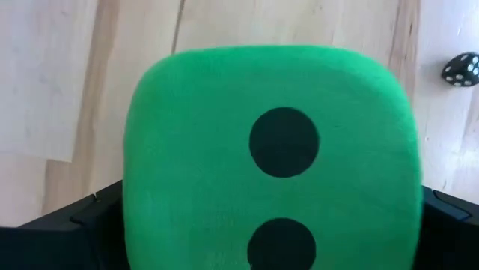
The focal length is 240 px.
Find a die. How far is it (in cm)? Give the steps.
Location: (459, 74)
Opposite edges: (459, 55), (459, 85)
Size in the image = 85 - 55 = 30 px
Actual size ≈ 1.7 cm
Distance from the camera = focal length * actual size / size in the image = 240 * 1.7 / 30 = 13.6 cm
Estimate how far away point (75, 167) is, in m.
0.133
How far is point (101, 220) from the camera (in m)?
0.062
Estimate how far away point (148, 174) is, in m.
0.059
